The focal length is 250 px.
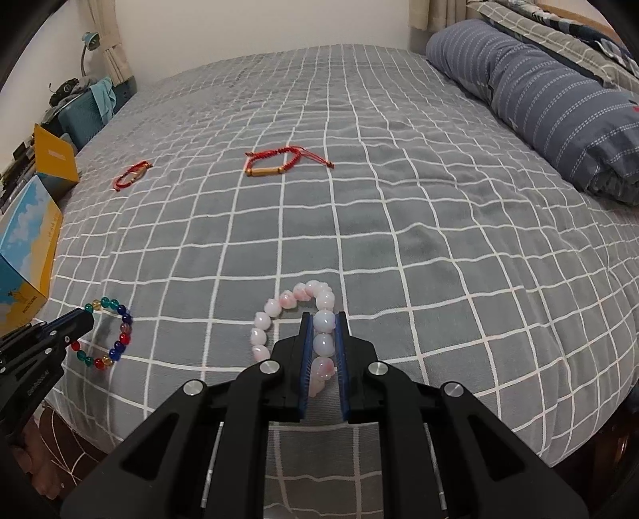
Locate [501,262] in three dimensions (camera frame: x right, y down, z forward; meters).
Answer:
(0.157, 0.003, 0.181)

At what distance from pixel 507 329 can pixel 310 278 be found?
0.516ft

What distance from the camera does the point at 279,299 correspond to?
0.544 ft

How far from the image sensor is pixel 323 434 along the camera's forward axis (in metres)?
0.12

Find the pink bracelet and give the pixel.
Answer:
(288, 323)

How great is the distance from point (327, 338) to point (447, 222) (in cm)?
16.5

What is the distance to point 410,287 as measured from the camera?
177mm

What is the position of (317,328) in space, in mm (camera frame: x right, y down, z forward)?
(-5, 35, 121)

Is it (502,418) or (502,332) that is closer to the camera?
(502,418)

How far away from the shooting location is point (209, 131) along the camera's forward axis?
38.3 cm

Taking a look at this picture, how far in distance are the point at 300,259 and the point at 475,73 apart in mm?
725

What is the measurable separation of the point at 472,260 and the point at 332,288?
12.2cm

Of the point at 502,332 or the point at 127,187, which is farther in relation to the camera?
the point at 127,187

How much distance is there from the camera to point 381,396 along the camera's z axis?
0.07 m

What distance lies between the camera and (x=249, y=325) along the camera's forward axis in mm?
159

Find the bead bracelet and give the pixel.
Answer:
(112, 335)

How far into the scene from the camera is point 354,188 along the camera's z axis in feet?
0.79

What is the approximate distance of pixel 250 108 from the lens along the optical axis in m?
0.45

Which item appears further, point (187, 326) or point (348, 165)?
point (348, 165)
